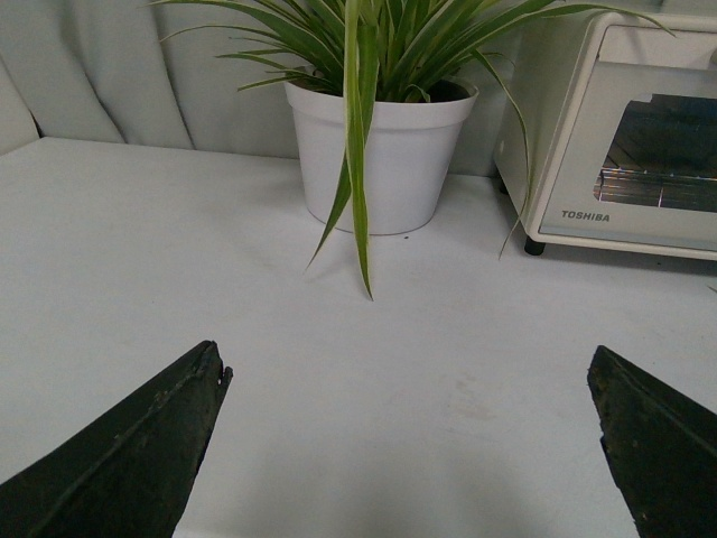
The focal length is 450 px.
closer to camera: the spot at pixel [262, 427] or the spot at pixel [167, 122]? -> The spot at pixel [262, 427]
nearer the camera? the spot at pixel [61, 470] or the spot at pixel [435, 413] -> The spot at pixel [61, 470]
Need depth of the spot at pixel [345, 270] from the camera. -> 38.5 centimeters
